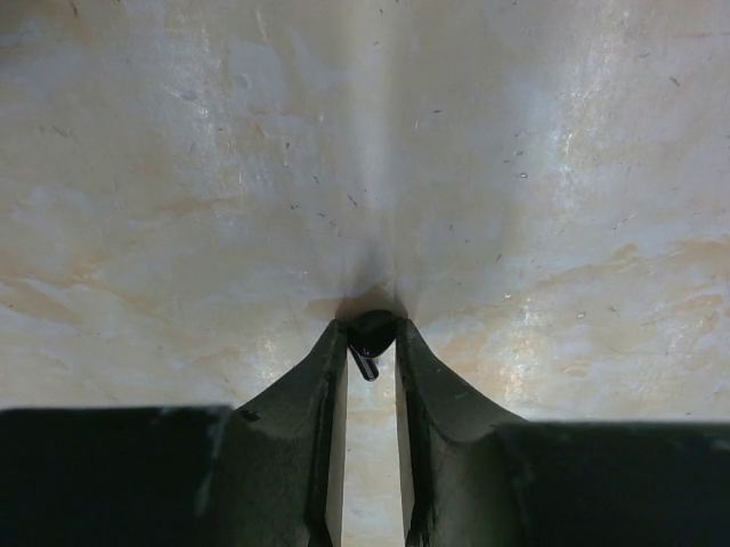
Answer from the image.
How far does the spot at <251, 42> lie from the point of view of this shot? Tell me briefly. Close to 98 millimeters.
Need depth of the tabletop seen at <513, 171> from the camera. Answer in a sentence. I'd say 115 millimeters.
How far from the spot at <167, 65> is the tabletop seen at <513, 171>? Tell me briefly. Around 88 millimeters.
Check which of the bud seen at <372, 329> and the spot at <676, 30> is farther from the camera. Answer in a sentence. The more distant is the bud seen at <372, 329>.
